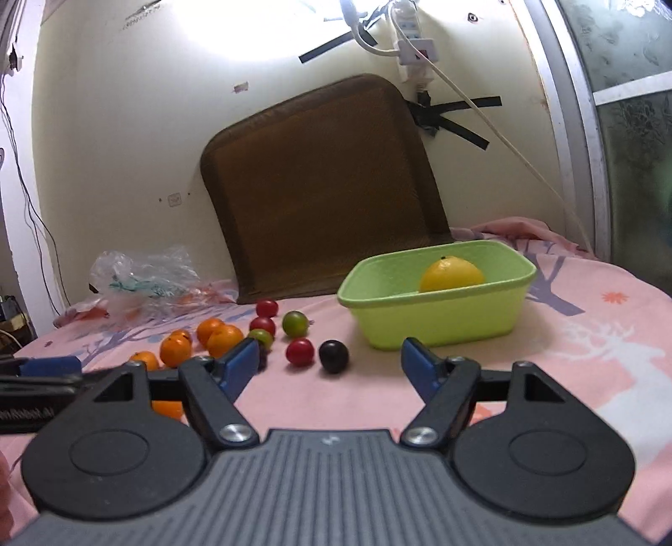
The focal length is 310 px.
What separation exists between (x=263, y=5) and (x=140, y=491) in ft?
2.296

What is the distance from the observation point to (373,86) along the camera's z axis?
17.94 inches

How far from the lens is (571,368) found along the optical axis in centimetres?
16.1

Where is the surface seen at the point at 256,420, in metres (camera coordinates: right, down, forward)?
(-0.051, 0.109, 0.203)

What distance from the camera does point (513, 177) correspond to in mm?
471

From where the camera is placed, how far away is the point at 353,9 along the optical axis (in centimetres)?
36.0

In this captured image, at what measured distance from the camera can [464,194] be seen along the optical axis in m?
0.491

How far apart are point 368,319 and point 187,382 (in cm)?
18.4

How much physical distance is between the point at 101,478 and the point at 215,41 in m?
0.692

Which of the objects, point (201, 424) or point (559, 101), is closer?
point (201, 424)

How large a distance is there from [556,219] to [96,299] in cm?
90.1

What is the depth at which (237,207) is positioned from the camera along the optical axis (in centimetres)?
55.3

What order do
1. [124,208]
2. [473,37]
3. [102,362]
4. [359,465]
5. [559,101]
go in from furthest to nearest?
[124,208] → [473,37] → [559,101] → [102,362] → [359,465]

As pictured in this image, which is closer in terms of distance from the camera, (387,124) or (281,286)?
(387,124)

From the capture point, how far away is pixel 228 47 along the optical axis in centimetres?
48.1

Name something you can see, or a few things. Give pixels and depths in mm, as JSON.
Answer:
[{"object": "green tub", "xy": [437, 324], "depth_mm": 233}]

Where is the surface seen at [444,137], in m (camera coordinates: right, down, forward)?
(0.198, -0.223, 0.474)

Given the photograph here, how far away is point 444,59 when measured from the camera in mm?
436
